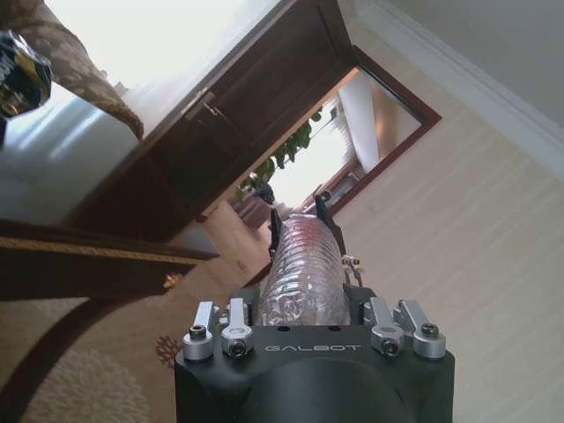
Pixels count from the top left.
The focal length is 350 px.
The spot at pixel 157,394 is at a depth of one hundred forty-four centimetres.
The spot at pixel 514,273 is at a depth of two hundred seven centimetres.
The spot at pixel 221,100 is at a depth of two hundred twenty-eight centimetres.
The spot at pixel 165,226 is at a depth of sixty-seven centimetres.
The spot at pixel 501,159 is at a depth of two hundred twenty-three centimetres.
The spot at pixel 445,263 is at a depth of two hundred twenty centimetres.
